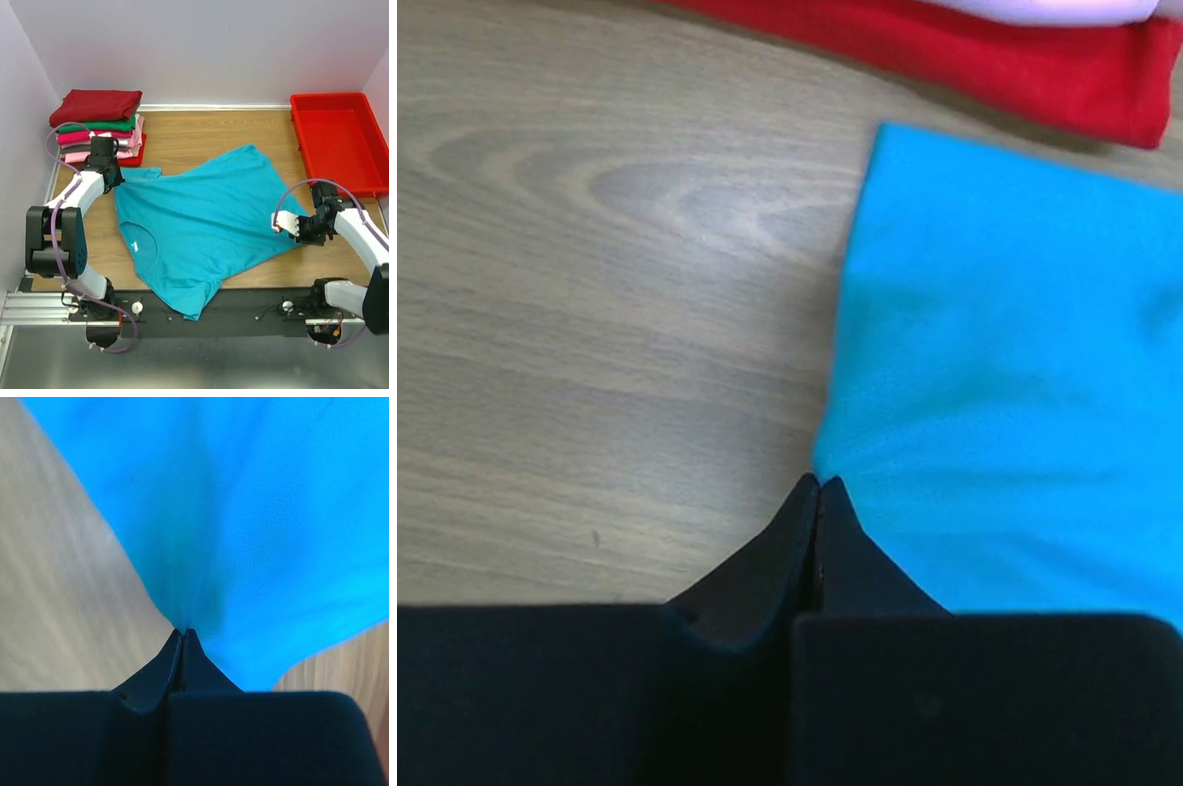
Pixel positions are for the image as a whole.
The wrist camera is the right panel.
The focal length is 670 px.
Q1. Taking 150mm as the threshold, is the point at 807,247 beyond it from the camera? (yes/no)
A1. yes

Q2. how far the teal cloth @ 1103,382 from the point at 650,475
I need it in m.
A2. They're about 0.138m apart.

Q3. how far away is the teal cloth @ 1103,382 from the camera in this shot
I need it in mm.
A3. Looks like 184mm.

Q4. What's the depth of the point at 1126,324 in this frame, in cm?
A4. Roughly 18.5cm from the viewpoint.

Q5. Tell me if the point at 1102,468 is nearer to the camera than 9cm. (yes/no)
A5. no

